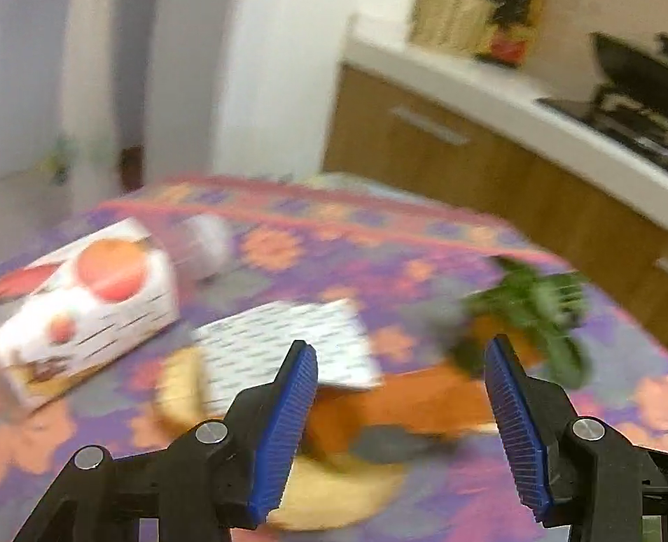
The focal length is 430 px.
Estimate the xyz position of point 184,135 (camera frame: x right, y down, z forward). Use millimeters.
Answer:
(-281, -241, 731)

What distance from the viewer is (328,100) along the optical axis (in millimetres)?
770

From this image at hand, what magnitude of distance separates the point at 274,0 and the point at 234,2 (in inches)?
2.66

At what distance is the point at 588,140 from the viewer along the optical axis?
1.537 ft

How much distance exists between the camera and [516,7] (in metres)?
0.829

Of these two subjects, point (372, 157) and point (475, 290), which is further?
point (372, 157)

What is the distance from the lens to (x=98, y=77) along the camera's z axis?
2.362ft

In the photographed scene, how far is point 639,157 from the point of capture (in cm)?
48.7

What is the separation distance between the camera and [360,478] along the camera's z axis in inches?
7.50

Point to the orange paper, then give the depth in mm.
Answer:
(402,408), 199 mm

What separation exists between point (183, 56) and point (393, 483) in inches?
29.00

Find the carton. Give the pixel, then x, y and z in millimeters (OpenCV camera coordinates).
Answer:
(80, 310), at (-130, 21, 191)

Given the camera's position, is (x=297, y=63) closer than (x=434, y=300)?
No

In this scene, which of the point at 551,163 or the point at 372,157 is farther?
the point at 372,157

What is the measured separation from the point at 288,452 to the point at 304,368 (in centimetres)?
2.7

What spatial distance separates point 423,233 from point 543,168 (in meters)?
0.269

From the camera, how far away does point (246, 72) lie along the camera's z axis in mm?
609

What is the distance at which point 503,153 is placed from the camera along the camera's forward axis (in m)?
0.573

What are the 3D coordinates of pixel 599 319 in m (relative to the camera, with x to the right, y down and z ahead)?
(0.239, 0.049, 0.337)
